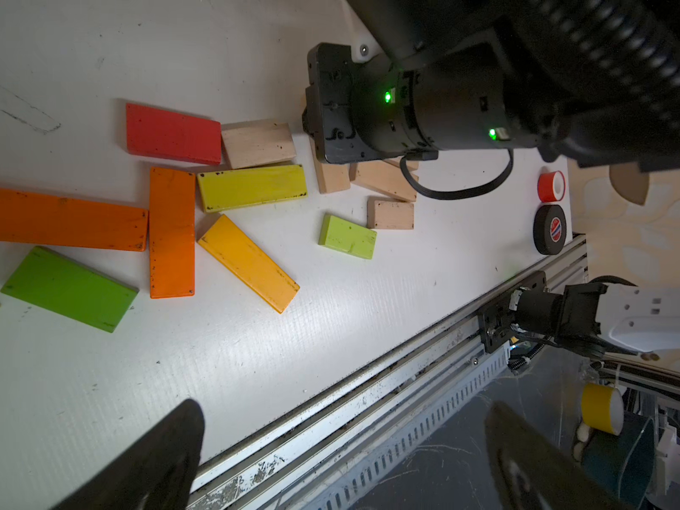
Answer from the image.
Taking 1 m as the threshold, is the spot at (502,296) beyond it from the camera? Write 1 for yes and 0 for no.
0
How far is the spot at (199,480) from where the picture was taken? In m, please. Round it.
0.24
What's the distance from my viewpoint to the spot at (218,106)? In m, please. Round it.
0.24
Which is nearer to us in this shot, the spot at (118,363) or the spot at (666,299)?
spot at (118,363)
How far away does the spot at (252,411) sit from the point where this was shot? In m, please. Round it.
0.26
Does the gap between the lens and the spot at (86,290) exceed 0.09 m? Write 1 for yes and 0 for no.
1
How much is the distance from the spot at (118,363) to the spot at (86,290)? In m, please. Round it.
0.06
